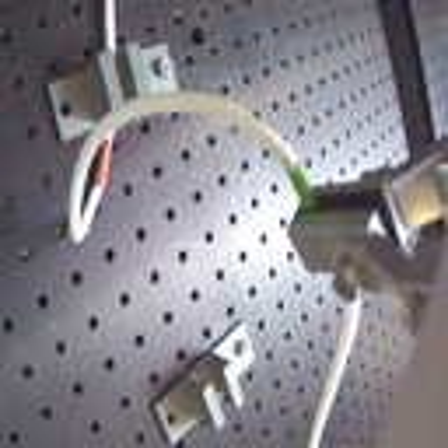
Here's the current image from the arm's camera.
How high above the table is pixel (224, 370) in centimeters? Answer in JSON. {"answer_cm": 2.7}
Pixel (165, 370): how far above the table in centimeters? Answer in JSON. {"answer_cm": 0.0}
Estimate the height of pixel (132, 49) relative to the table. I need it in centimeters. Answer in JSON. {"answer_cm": 3.0}
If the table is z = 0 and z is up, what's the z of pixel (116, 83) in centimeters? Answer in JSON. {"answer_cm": 2.9}
